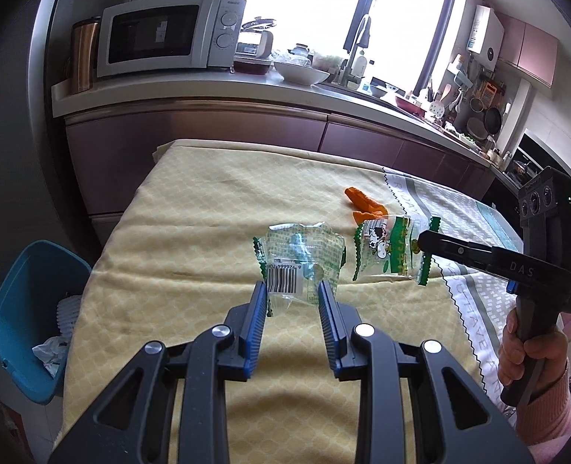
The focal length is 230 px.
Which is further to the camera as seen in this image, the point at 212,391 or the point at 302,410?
the point at 302,410

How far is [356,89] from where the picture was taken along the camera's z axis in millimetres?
1000

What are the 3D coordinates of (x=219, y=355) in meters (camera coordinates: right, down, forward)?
(-0.024, 0.044, 0.070)

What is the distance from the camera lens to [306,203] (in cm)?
28.3

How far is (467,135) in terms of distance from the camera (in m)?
1.377

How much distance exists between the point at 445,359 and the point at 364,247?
4.59 inches

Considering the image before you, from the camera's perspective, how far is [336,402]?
0.126m

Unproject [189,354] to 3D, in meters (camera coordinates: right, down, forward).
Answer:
(-0.035, 0.044, 0.068)

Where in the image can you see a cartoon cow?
[381,248]

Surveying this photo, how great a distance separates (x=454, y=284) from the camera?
0.238 m

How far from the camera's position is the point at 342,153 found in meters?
0.678

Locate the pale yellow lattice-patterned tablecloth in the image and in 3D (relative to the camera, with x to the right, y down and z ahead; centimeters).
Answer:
(200, 227), at (-8.3, -0.4, 21.3)

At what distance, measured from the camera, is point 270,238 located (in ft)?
0.442

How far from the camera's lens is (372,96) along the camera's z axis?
105.5cm

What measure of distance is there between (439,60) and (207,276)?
1.994 meters

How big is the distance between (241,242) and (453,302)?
0.259 m

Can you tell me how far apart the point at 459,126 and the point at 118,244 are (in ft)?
7.232

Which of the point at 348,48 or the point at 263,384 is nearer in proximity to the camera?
the point at 263,384

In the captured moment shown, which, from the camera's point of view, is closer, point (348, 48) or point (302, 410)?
point (302, 410)
